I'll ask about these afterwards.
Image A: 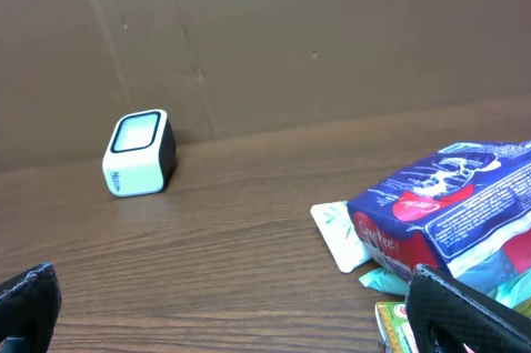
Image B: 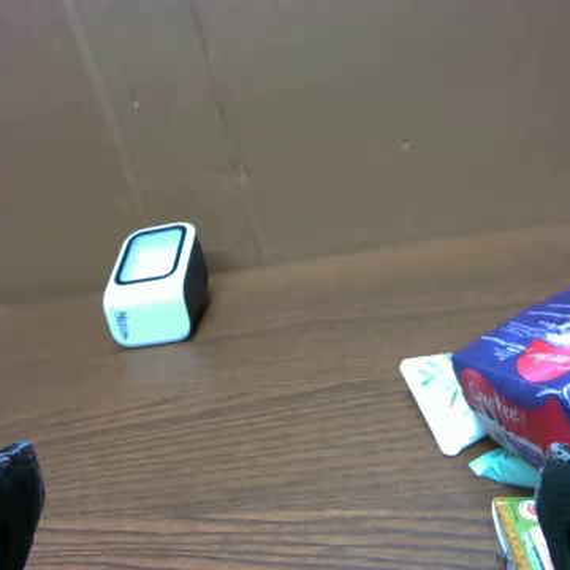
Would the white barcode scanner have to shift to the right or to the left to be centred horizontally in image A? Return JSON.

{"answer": "right"}

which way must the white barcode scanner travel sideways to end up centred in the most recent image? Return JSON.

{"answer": "right"}

